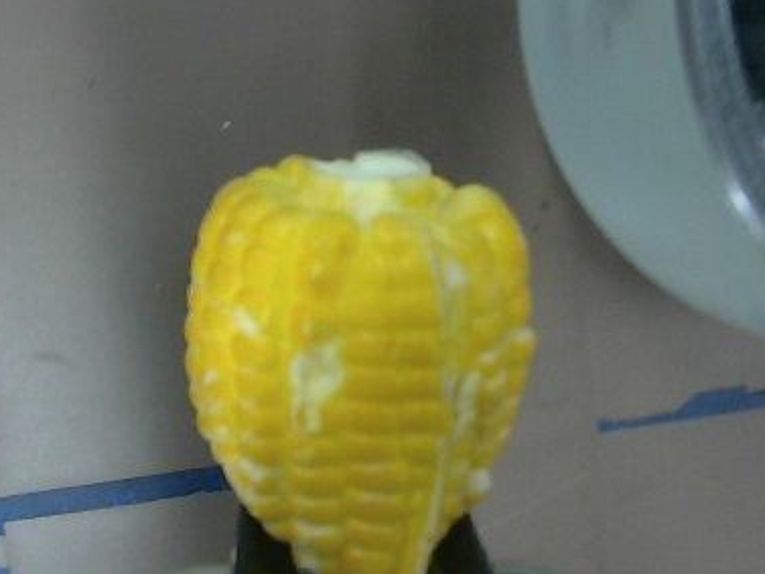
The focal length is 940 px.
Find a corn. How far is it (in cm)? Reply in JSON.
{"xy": [358, 333], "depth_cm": 12.3}
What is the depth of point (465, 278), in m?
0.128
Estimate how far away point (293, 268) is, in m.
0.126
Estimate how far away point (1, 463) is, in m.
0.362
